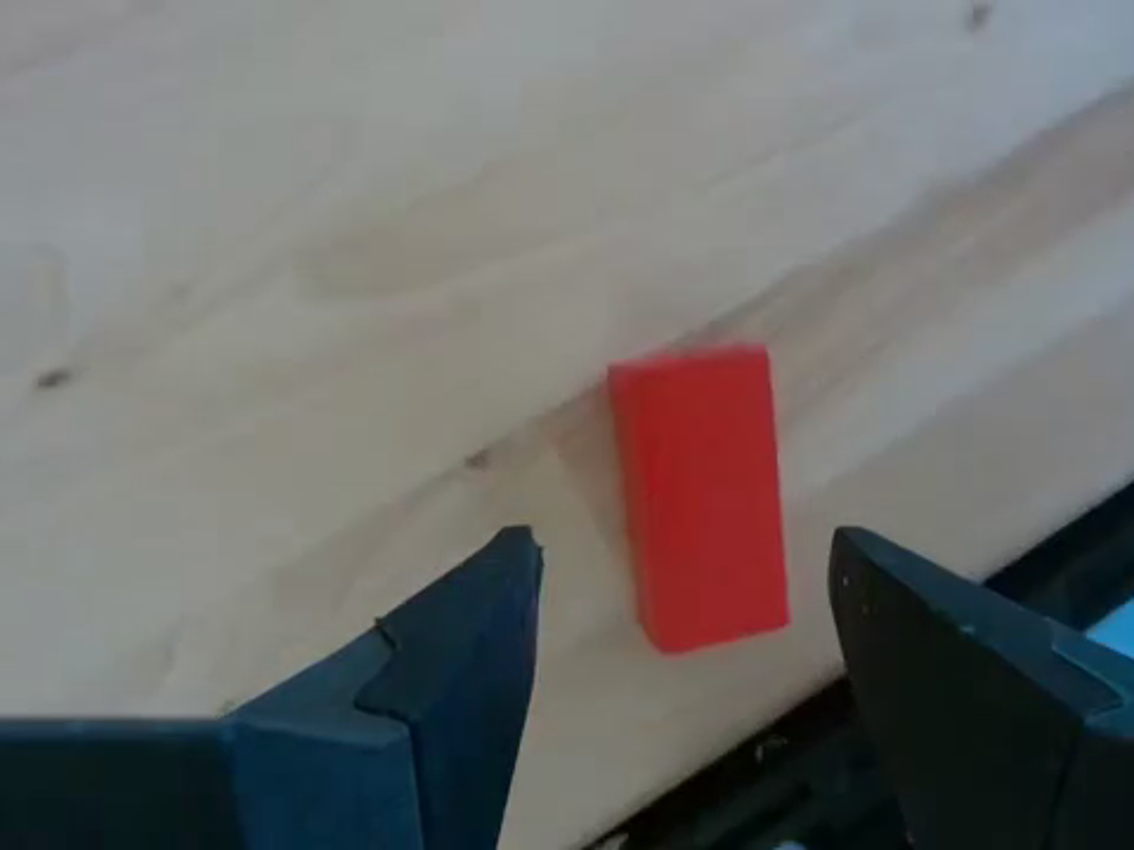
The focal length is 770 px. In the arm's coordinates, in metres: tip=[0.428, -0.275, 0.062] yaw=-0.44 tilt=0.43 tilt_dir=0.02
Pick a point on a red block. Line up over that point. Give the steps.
Red block: pixel (700, 494)
Going straight down, the gripper lands at: (546, 483)
Offset right in the picture ≈ 0.028 m
Offset up in the picture ≈ 0.000 m
Picture right, in the arm's axes = (cos(yaw), sin(yaw)) = (cos(-0.44), sin(-0.44)) = (0.905, -0.426)
Picture up, in the arm's axes = (-sin(yaw), cos(yaw)) = (0.426, 0.905)
Move = offset right × picture right + offset up × picture up = 0.028 × (0.905, -0.426) + 0.000 × (0.426, 0.905) = (0.025, -0.012) m
New position = tip + move = (0.428, -0.275) + (0.025, -0.012) = (0.453, -0.287) m
Length of the move = √(0.025² + (-0.012)²) = 0.028 m
Lined up already (within 0.02 m)? 0.028 ≥ 0.02, so no
